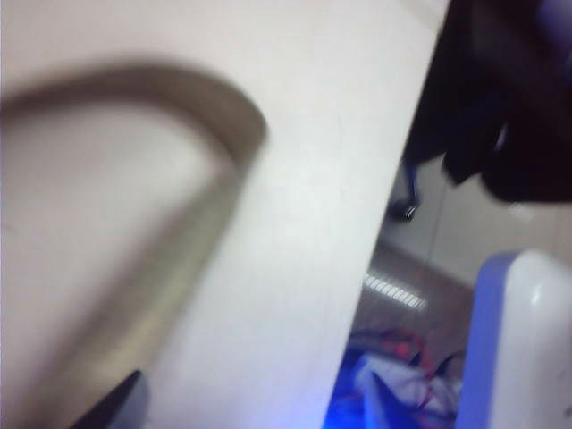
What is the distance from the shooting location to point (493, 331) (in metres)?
0.229

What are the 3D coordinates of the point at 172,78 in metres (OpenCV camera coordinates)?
(-0.043, -0.049, 0.144)

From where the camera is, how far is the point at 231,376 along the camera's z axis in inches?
5.51

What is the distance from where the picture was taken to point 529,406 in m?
0.218

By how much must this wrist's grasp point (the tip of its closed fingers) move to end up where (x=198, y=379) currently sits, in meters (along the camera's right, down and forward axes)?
(-0.022, 0.016, 0.040)

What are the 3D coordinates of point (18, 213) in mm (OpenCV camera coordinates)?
(-79, -1, 117)

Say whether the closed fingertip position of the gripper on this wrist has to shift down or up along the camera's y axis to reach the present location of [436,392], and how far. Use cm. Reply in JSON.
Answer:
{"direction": "down", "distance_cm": 28.0}

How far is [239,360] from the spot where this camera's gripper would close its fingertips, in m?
0.050

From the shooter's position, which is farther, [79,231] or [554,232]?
[554,232]

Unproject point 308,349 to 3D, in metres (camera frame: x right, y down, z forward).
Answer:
(0.006, 0.051, 0.156)

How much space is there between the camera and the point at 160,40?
0.474ft

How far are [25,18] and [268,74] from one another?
83 millimetres

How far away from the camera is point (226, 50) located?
0.157m

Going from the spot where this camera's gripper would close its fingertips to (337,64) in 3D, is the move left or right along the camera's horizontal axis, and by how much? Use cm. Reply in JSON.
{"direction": "right", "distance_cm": 2.9}

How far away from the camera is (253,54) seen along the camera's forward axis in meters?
0.162

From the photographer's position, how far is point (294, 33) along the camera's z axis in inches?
6.82

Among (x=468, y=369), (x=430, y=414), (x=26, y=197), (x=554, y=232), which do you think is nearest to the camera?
(x=26, y=197)

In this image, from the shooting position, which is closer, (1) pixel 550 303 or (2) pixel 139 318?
(2) pixel 139 318

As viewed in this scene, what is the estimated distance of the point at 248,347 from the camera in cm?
14.4

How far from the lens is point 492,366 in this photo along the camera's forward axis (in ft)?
0.729

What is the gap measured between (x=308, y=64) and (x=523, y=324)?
0.183 m

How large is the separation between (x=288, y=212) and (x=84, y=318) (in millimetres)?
78

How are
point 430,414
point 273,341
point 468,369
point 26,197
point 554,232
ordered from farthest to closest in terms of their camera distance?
point 554,232 → point 430,414 → point 468,369 → point 273,341 → point 26,197

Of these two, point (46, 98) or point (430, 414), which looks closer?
point (46, 98)

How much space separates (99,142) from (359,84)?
115 millimetres

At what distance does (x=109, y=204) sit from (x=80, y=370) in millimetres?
50

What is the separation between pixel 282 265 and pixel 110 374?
0.067m
